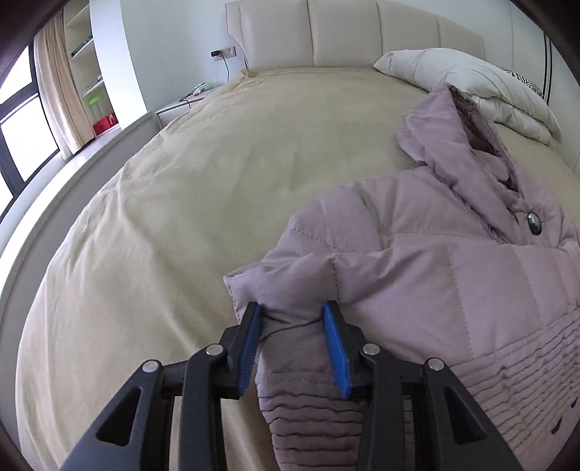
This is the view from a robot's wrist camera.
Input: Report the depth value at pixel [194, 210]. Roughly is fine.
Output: Approx. 0.20 m
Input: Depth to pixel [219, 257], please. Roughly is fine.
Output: Approx. 0.16 m
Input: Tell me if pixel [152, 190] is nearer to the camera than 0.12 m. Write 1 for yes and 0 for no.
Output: 0
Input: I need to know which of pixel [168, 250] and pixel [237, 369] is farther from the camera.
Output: Pixel [168, 250]
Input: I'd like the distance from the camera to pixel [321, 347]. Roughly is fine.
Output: Approx. 0.10 m
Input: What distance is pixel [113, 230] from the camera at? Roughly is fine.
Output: Approx. 0.20 m
